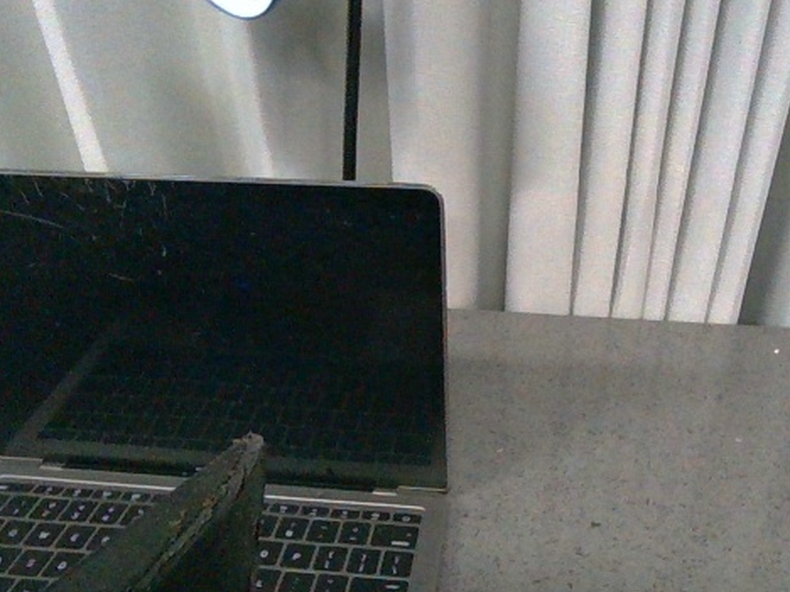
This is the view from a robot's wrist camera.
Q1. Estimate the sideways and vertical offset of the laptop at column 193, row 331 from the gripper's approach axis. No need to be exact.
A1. left 16 centimeters, down 12 centimeters

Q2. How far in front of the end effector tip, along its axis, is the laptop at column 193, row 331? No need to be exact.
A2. about 23 centimeters

